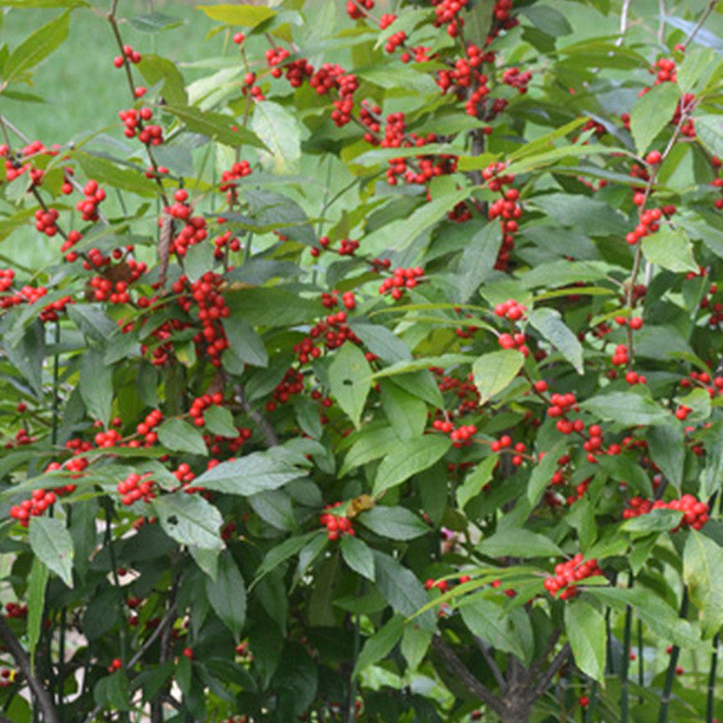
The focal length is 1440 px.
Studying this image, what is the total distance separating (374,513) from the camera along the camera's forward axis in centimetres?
117

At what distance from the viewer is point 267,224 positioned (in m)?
1.25

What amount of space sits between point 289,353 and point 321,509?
141mm

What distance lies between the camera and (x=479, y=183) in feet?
4.20

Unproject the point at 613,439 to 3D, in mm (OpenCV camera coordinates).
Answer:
(209, 65, 1194)

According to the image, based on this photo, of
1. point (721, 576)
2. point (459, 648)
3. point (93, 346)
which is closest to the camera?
point (721, 576)

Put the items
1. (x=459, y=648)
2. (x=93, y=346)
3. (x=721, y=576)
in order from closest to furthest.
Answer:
(x=721, y=576), (x=93, y=346), (x=459, y=648)

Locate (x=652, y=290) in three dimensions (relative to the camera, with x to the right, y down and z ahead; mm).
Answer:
(271, -66, 1334)

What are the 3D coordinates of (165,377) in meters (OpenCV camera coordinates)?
(-0.17, 0.01, 1.24)

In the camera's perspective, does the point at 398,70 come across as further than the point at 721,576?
Yes

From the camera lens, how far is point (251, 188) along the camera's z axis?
4.16 ft

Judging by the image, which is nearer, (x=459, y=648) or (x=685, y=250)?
(x=685, y=250)

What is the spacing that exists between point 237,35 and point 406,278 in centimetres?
28

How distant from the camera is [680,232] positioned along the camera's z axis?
103cm

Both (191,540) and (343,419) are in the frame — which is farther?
(343,419)

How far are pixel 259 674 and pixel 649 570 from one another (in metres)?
0.40

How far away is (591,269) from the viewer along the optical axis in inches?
43.8

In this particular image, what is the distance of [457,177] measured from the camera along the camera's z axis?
4.11ft

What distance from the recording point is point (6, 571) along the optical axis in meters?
2.69

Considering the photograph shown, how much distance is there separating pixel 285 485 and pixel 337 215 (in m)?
2.80

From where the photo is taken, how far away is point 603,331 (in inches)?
49.9

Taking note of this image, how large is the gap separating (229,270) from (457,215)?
22cm

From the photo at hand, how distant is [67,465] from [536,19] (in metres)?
0.60
